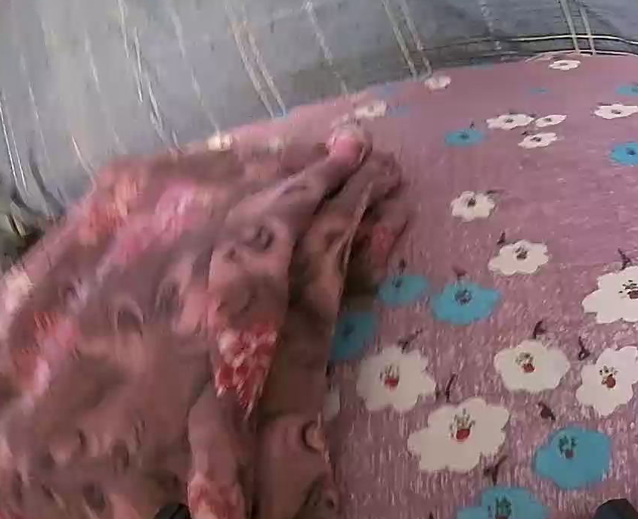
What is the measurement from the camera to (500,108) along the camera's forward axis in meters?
0.268

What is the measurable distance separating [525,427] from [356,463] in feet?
0.168

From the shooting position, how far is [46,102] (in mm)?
552

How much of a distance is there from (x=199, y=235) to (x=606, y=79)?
0.914 ft

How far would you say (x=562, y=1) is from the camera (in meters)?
0.310

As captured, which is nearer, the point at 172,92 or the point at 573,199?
the point at 573,199

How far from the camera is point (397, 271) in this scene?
179mm

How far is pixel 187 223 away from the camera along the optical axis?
18.2cm

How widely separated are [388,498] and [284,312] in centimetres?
6.2

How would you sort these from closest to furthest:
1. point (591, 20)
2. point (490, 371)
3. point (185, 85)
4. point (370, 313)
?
point (490, 371), point (370, 313), point (591, 20), point (185, 85)

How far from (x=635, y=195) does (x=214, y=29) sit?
1.425 ft

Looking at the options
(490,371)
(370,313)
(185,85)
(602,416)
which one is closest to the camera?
(602,416)

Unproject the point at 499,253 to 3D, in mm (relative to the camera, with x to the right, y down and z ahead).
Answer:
(66, -4, 165)

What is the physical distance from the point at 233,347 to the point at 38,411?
94 millimetres

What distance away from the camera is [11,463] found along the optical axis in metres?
0.140

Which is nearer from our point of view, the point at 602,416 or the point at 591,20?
the point at 602,416

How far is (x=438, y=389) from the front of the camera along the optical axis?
0.134 meters

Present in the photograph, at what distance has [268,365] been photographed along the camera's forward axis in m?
0.127

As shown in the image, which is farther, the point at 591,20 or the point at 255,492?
the point at 591,20

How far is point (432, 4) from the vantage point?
1.204 ft

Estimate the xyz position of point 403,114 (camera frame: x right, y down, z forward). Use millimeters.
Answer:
(55, -104, 315)

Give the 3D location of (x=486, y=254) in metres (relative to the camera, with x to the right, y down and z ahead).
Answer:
(0.062, -0.003, 0.167)

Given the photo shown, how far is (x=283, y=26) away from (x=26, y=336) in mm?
361
